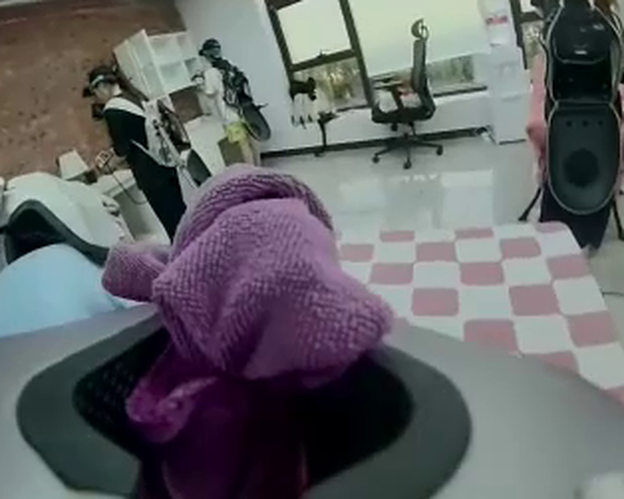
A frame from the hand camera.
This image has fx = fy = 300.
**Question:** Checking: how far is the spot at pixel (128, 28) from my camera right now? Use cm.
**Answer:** 232.0

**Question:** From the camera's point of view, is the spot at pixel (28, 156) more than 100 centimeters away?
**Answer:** yes

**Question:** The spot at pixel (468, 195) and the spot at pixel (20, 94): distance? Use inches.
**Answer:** 149.6

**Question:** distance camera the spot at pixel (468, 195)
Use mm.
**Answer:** 2272

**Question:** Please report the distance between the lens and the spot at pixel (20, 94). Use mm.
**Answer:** 1552

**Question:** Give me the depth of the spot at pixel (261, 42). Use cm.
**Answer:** 299.7

